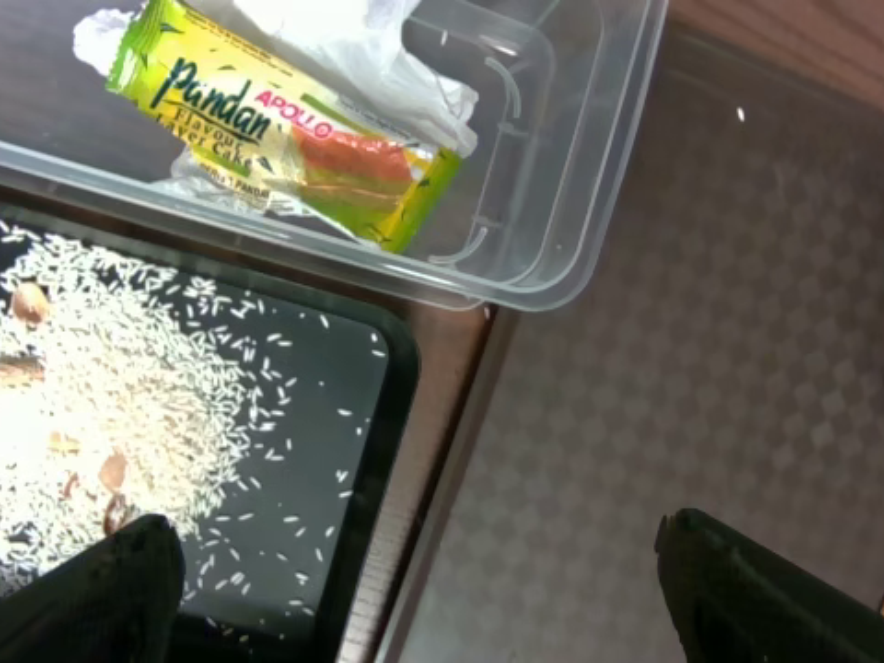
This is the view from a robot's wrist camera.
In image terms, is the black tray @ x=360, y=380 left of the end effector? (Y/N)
Y.
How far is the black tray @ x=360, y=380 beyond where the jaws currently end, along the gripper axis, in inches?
7.0
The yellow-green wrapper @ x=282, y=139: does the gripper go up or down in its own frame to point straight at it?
up
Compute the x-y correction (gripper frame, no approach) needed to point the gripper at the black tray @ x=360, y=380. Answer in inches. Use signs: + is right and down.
[-1.0, 3.0]
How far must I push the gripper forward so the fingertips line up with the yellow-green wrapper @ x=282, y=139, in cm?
18.6
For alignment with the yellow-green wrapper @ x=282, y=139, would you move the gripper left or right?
left
